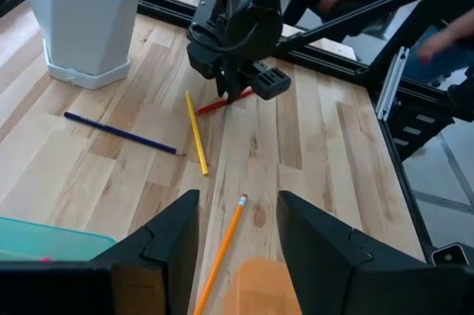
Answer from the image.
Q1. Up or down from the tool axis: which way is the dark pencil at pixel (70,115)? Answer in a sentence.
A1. To aim directly at the dark pencil at pixel (70,115), the end effector must shift, in its own frame, down.

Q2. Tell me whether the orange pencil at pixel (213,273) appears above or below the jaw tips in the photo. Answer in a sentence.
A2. In the photo, the orange pencil at pixel (213,273) is below the jaw tips.

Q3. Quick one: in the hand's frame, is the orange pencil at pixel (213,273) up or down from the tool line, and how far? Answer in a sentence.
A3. The up/down move of the end effector in its own frame that lines it up with the orange pencil at pixel (213,273) is 6.9 inches down.

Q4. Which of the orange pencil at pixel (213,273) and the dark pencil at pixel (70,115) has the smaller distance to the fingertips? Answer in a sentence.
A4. From the fingertips, the nearer of the orange pencil at pixel (213,273) and the dark pencil at pixel (70,115) is the orange pencil.

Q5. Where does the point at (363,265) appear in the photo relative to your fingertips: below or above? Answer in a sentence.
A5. The point at (363,265) appears below the fingertips in the photo.

